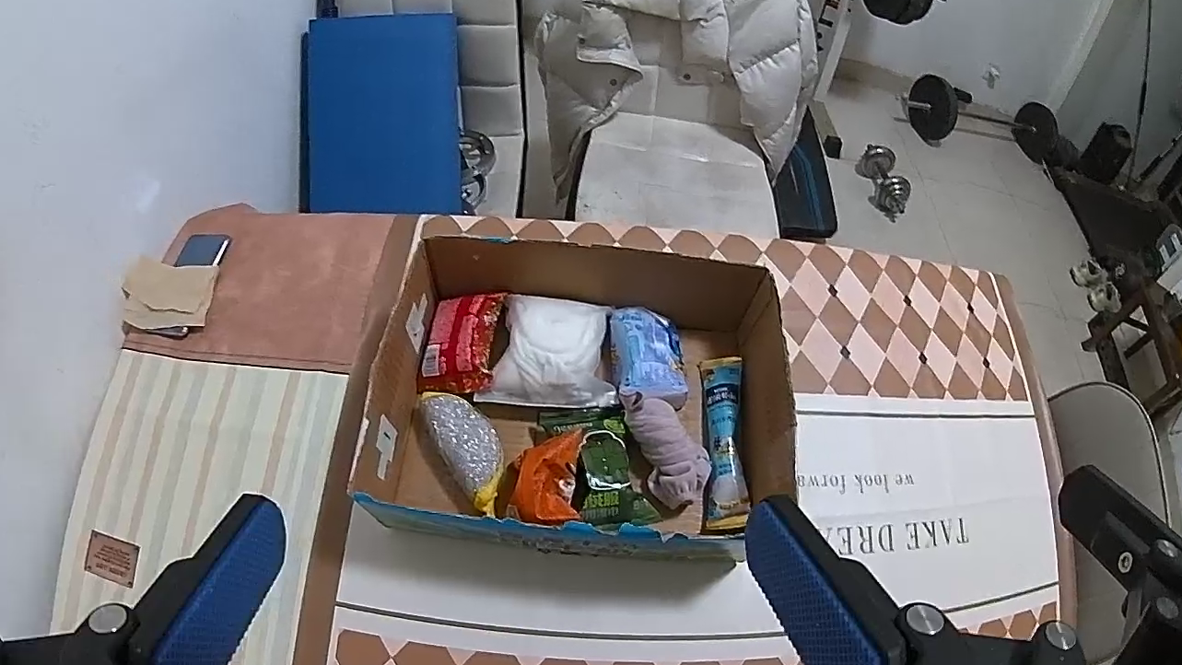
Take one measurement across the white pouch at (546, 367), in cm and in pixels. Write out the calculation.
Physical size ~ 10.2 cm
Edge pixels: (544, 406), (552, 298)
Size in pixels = sqrt((552 - 544)**2 + (406 - 298)**2) = 108 px
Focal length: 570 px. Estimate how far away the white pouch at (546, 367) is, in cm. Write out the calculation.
Depth = focal length * physical size / size in pixels = 570 * 10.2 / 108 = 53.8 cm
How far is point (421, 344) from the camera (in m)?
0.54
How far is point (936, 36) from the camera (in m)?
1.71
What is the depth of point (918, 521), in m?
0.45
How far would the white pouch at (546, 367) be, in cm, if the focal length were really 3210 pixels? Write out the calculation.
Depth = focal length * physical size / size in pixels = 3210 * 10.2 / 108 = 303.2 cm
